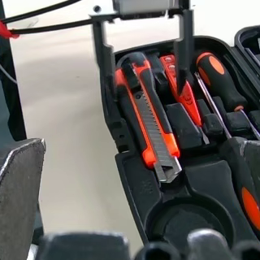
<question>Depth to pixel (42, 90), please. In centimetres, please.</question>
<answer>~34.0 centimetres</answer>
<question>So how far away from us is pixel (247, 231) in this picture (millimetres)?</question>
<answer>~202 millimetres</answer>
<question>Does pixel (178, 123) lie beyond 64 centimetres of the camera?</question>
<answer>No</answer>
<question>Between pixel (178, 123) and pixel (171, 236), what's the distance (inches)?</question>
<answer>~3.9 inches</answer>
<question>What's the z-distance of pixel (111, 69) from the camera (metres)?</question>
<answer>~0.283 metres</answer>
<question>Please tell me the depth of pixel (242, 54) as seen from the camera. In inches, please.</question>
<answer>~12.8 inches</answer>
